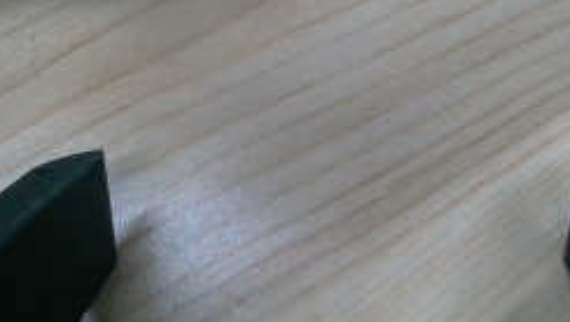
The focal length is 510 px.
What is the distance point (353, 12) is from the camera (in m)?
0.126

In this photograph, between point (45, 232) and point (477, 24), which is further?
point (477, 24)

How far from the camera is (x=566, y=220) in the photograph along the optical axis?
4.06 inches

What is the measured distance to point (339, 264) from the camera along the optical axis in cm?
9.9

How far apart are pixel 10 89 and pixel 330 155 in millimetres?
75

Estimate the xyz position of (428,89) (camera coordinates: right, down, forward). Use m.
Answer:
(0.033, -0.017, 0.117)

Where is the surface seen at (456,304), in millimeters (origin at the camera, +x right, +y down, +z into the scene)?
(32, 27, 96)

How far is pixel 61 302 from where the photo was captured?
2.89 inches

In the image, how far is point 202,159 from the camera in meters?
0.109

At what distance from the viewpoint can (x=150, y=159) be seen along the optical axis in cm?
10.9

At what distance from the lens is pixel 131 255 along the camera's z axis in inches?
3.94

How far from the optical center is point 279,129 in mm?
112

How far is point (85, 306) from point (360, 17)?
90mm

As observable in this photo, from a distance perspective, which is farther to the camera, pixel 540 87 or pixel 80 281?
pixel 540 87

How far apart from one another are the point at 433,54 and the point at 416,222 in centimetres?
4.3

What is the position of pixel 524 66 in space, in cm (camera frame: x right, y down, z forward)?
(5.7, -2.3, 11.9)

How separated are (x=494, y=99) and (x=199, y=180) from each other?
0.226 feet

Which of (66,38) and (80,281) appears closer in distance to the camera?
(80,281)

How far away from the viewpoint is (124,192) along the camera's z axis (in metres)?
0.106

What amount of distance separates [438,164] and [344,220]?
24 mm
